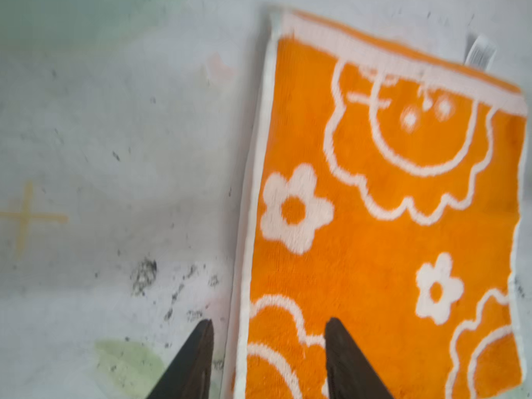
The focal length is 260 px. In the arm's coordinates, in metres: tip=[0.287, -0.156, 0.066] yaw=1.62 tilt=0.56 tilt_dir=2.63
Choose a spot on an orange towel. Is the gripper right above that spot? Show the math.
Orange towel: at (381, 222)
Where the gripper would land: (235, 282)
Offset right in the image: about 0.103 m
Offset up in the image: about 0.028 m
Image right, in the arm's axes = (cos(yaw), sin(yaw)) = (cos(1.62), sin(1.62)) = (-0.049, 0.999)
Image up, in the arm's axes = (-sin(yaw), cos(yaw)) = (-0.999, -0.049)
Move = offset right * image right + offset up * image up = 0.103 * (-0.049, 0.999) + 0.028 * (-0.999, -0.049) = (-0.033, 0.102) m
Goal = tip + move = (0.287, -0.156) + (-0.033, 0.102) = (0.254, -0.054) m
Distance to move = sqrt((-0.033)^2 + 0.102^2) = 0.107 m
Lined up (within 0.02 m)? 0.107 >= 0.02, so no
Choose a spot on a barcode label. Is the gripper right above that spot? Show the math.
Barcode label: at (481, 53)
Where the gripper would land: (235, 282)
Offset right in the image: about 0.218 m
Offset up in the image: about 0.158 m
Image right, in the arm's axes = (cos(yaw), sin(yaw)) = (cos(1.62), sin(1.62)) = (-0.049, 0.999)
Image up, in the arm's axes = (-sin(yaw), cos(yaw)) = (-0.999, -0.049)
Move = offset right * image right + offset up * image up = 0.218 * (-0.049, 0.999) + 0.158 * (-0.999, -0.049) = (-0.169, 0.210) m
Goal = tip + move = (0.287, -0.156) + (-0.169, 0.210) = (0.118, 0.054) m
Distance to move = sqrt((-0.169)^2 + 0.210^2) = 0.270 m
Lined up (within 0.02 m)? 0.270 >= 0.02, so no
